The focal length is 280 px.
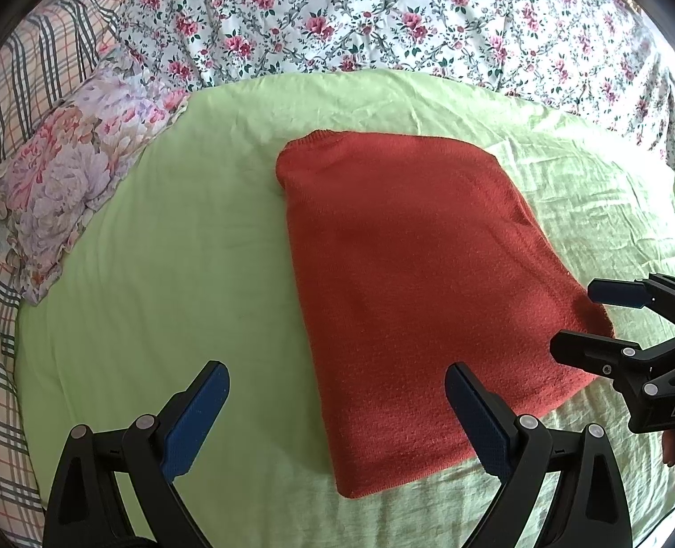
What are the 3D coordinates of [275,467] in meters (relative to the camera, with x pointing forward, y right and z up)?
(0.152, -0.043, -0.132)

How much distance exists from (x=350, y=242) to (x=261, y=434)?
0.501ft

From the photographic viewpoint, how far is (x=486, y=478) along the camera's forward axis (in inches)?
5.35

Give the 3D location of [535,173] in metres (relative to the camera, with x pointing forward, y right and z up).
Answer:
(0.292, 0.274, 0.143)

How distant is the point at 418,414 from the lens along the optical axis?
14.2 cm

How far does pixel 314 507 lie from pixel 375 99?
0.46 m

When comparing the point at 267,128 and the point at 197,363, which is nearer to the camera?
the point at 197,363

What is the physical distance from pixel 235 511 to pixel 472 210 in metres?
0.31

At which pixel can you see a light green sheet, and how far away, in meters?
(186, 272), 0.240 meters

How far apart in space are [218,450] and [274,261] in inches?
6.52

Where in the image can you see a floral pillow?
(70, 187)

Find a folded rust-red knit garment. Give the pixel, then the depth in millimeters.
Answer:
(414, 290), 179 millimeters

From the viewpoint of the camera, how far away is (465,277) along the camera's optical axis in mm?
182

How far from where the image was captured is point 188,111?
365mm

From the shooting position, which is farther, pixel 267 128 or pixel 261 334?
pixel 267 128

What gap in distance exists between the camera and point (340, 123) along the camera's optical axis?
12.80 inches

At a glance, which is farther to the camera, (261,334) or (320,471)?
(261,334)

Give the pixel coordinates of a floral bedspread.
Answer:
(387, 31)

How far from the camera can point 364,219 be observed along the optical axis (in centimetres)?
21.1

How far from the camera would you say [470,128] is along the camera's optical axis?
31.5 cm

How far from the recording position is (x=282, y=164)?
264 millimetres
